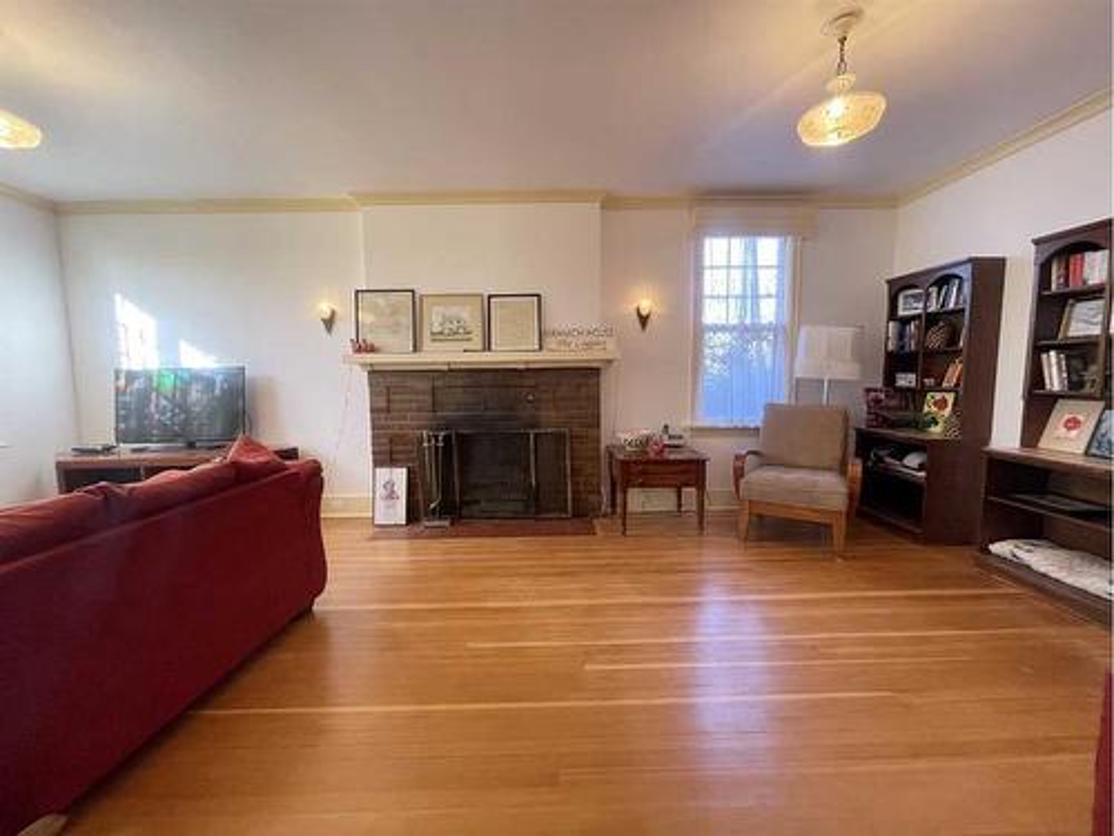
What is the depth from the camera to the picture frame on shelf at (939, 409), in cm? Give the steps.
Edge pixels: (939, 391), (939, 433)
Actual size across the line of sight: about 29.7 cm
Apparent size = 433 - 391 = 42 px
Focal length: about 500 px
Depth = focal length * actual size / apparent size = 500 * 29.7 / 42 = 353.6 cm
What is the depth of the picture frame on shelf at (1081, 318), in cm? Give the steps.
Edge pixels: (1062, 318), (1103, 318)
Actual size across the line of sight: about 22.1 cm
Apparent size = 1103 - 1062 = 41 px
Depth = focal length * actual size / apparent size = 500 * 22.1 / 41 = 269.5 cm
